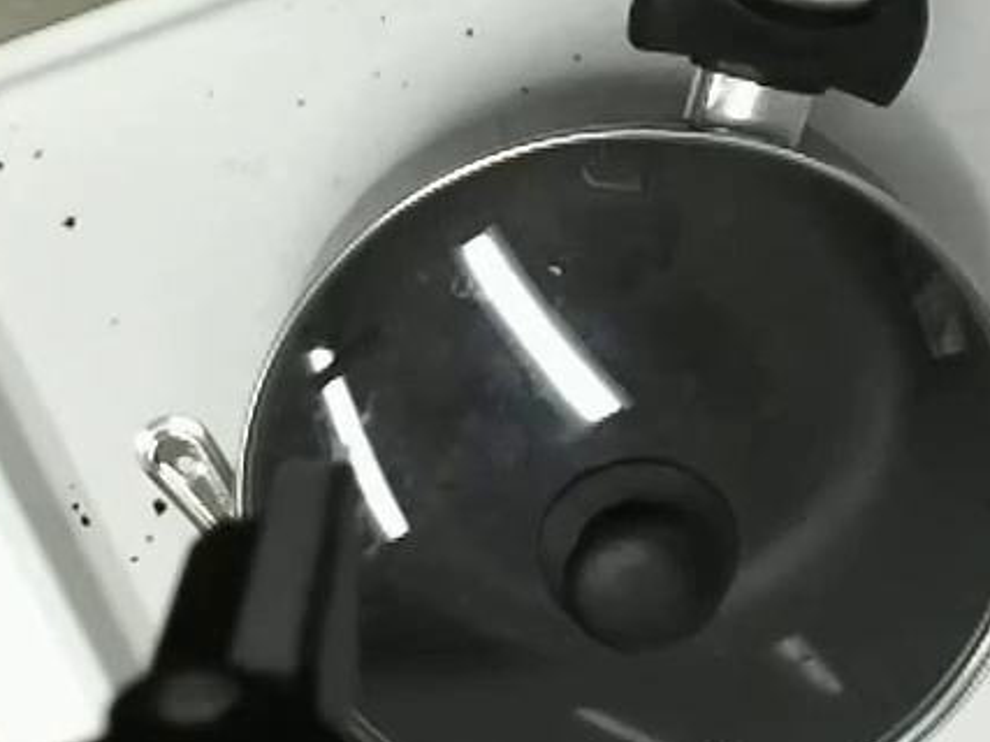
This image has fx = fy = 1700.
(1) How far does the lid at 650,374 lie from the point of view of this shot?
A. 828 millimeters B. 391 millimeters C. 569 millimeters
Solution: C
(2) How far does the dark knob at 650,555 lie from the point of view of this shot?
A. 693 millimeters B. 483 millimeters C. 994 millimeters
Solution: B
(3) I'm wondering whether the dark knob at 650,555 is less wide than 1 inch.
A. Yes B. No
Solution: B
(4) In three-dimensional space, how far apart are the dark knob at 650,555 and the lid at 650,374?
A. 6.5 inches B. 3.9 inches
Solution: B
